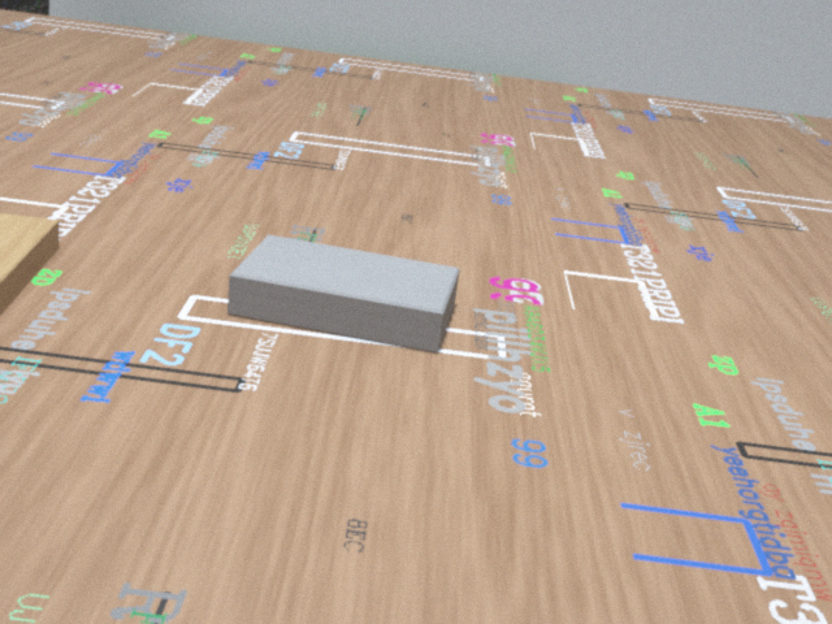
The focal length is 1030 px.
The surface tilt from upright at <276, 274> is 88 degrees.
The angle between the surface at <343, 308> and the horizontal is 90 degrees.
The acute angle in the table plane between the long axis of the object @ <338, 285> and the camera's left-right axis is 10 degrees.
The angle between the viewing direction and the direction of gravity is 66 degrees.
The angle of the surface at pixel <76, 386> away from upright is 90 degrees.
